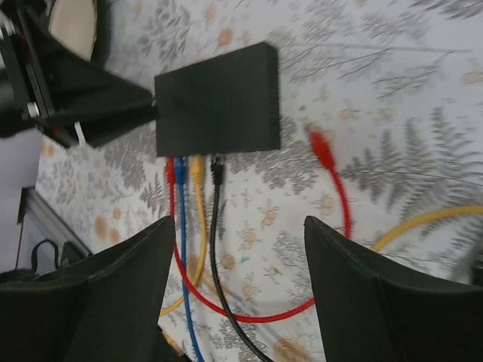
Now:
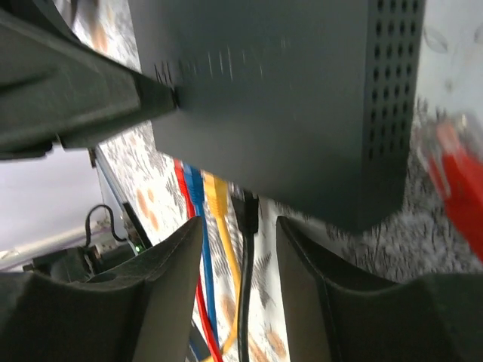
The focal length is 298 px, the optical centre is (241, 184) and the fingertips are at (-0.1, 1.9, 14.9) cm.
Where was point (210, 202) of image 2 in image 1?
[194, 178]
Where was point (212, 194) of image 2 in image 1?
[196, 171]
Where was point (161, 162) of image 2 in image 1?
[139, 179]
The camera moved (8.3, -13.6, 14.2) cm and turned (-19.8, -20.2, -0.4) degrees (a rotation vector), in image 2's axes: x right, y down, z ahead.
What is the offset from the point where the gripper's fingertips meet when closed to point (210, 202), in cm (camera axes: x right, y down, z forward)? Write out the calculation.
Same point in image 1: (194, 178)
Lens distortion: small
With the camera's turn undone = (194, 178) rotated by (19.8, 20.2, 0.4) degrees = (302, 68)
Shift in y = 68 - 202 = -134 px
Pixels from centre = 68 - 184 = -116 px
Depth = (focal length * move down - pixels from centre * move ahead) / shift = (298 * (-13.6) - (-116) * 14.2) / (-134) = (-4052.8 - (-1647.2)) / (-134) = -2405.6 / (-134) = 18.0 cm
Right of the camera = (x - centre x) * depth / focal length = (210 - 241) * 18.0 / 298 = -1.9 cm
Down from the camera = (y - centre y) * depth / focal length = (202 - 184) * 18.0 / 298 = 1.1 cm
From the fingertips = (right, down, depth) - fingertips = (-1.9, 1.1, 18.0) - (-0.1, 1.9, 14.9) = (-1.8, -0.8, 3.1) cm
Between the fingers? no
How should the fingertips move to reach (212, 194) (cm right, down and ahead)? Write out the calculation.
Same point in image 1: (196, 171)
Lens distortion: small
With the camera's turn undone = (196, 171) rotated by (19.8, 20.2, 0.4) degrees = (305, 60)
Shift in y = 60 - 194 = -134 px
Pixels from centre = 60 - 184 = -124 px
Depth = (focal length * move down - pixels from centre * move ahead) / shift = (298 * (-13.6) - (-124) * 14.2) / (-134) = (-4052.8 - (-1760.8)) / (-134) = -2292 / (-134) = 17.1 cm
Right of the camera = (x - centre x) * depth / focal length = (212 - 241) * 17.1 / 298 = -1.7 cm
Down from the camera = (y - centre y) * depth / focal length = (194 - 184) * 17.1 / 298 = 0.6 cm
From the fingertips = (right, down, depth) - fingertips = (-1.7, 0.6, 17.1) - (-0.1, 1.9, 14.9) = (-1.6, -1.3, 2.2) cm
Between the fingers? no
